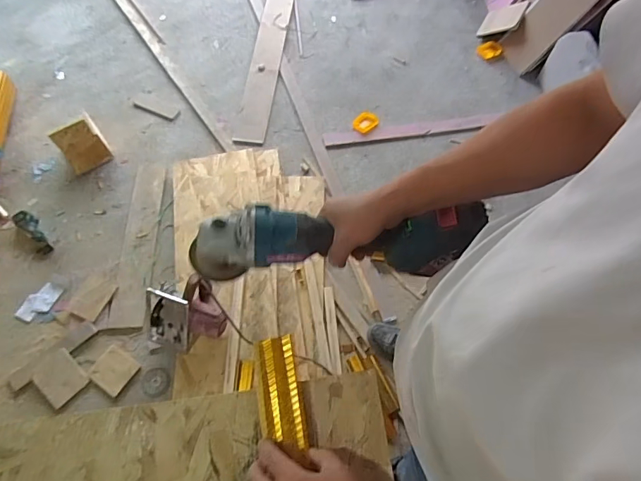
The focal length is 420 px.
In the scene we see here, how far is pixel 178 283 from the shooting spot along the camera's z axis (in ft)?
4.493

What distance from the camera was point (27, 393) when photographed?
1.316 meters

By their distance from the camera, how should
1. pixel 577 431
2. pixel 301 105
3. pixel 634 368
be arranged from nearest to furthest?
pixel 634 368 → pixel 577 431 → pixel 301 105

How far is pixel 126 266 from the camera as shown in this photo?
4.884 ft

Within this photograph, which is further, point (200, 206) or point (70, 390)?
point (200, 206)

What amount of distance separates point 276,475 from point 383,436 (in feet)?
0.480

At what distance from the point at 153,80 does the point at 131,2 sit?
22.58 inches

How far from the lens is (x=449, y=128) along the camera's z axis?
1745 mm

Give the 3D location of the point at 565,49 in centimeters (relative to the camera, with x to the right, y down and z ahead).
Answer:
(101.0, -78.7, 168.6)

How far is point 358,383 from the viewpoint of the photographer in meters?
0.532

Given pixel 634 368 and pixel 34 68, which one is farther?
pixel 34 68

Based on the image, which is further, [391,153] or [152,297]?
[391,153]

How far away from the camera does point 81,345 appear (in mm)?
1374

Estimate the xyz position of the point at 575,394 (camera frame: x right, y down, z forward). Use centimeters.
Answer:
(12.9, 7.8, 20.7)

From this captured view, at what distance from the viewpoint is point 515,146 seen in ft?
1.325

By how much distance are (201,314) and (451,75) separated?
1.487 m

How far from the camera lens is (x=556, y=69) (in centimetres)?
169.9

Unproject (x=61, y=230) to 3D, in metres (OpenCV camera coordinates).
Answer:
(-0.939, -0.037, 1.561)

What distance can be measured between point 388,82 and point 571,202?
1.758 meters

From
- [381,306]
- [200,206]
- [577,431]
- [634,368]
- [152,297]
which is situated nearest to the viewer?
[634,368]

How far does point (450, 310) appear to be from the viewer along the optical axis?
0.320m

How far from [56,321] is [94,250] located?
0.263 meters

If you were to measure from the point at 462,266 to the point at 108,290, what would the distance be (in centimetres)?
138.5
